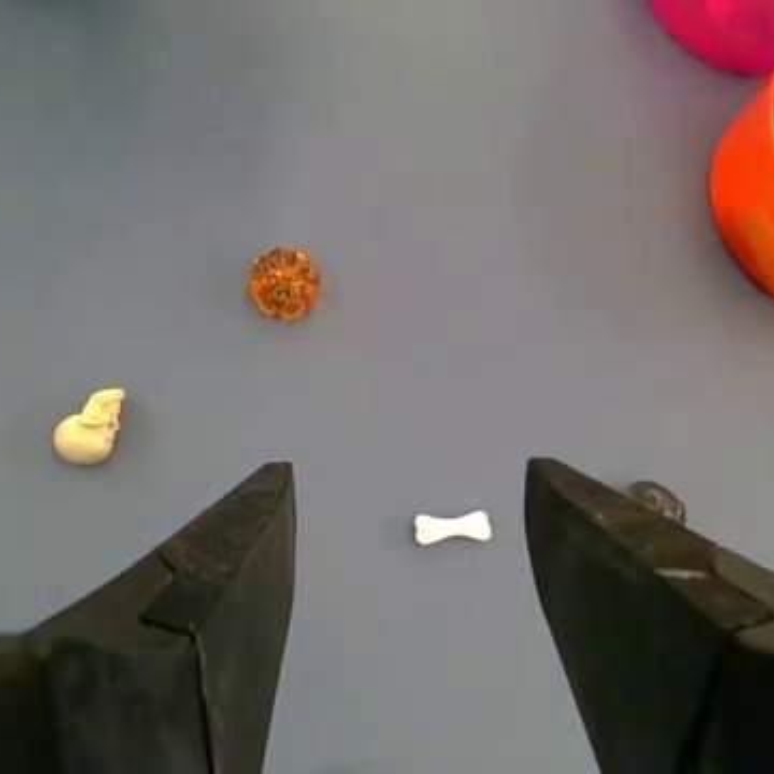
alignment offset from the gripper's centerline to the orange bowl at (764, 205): 14.6 centimetres right; 2.7 centimetres up
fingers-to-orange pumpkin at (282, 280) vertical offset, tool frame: 0.7 centimetres up
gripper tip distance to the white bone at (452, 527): 11.9 centimetres
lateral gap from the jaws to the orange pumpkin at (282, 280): 3.0 centimetres left
